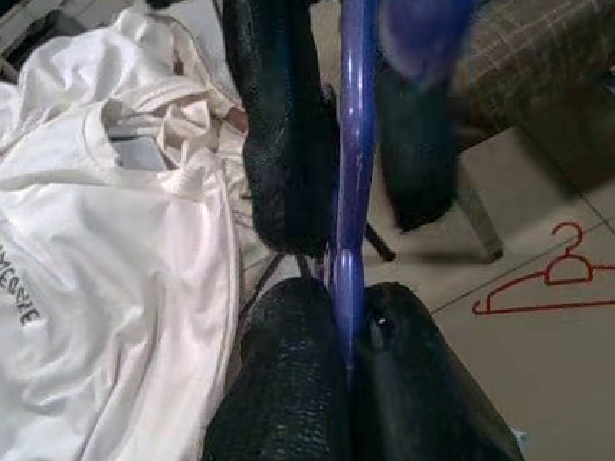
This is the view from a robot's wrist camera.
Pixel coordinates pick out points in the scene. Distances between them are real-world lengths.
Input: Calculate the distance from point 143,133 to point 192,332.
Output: About 18.4 cm.
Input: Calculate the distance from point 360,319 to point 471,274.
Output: About 110.9 cm.
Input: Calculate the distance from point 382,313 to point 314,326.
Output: About 1.0 cm.
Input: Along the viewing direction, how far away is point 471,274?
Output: It's about 114.2 cm away.
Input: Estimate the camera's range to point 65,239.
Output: The camera is 39.0 cm from point 65,239.
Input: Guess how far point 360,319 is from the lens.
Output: Estimated at 8.0 cm.
